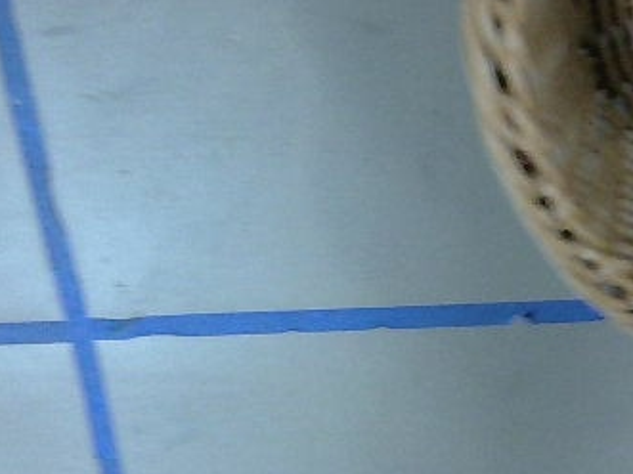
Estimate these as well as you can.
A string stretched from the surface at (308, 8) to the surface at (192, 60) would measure 4.6cm.
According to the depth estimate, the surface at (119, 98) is 32.4cm from the camera.
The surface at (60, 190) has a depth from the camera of 34.2cm.
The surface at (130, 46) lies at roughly 31.6cm from the camera.
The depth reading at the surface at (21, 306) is 36.5cm.
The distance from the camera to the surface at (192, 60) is 31.5cm.
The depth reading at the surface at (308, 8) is 30.2cm.
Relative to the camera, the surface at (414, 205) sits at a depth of 32.6cm.
